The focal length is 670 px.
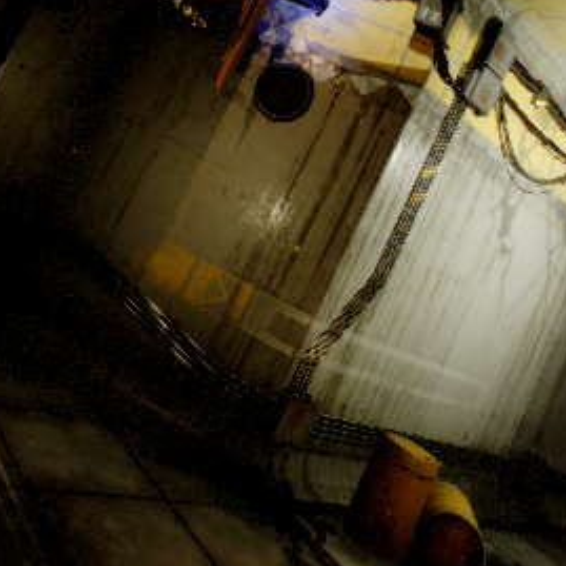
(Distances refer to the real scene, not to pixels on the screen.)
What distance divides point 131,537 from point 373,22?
6.51 meters

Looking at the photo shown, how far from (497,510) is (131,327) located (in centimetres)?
760

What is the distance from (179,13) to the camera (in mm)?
9224

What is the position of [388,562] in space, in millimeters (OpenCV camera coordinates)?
(1248, 3053, 8667)

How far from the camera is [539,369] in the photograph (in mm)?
12747

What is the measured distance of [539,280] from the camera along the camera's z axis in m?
11.8

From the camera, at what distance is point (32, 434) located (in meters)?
7.35

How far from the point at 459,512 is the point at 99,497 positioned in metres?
4.35

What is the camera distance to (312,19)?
346 inches

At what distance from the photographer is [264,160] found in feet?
29.3

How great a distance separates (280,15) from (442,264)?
14.1ft

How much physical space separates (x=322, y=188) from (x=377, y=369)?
2.75 metres

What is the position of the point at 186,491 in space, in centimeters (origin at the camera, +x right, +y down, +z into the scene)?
(-99, 205, 784)

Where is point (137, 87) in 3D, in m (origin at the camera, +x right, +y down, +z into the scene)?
(-2.07, -2.85, 9.35)

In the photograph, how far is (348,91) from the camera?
8.67m

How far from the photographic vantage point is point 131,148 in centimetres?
935

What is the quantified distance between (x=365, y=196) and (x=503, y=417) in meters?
5.85

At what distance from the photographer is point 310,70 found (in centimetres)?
878
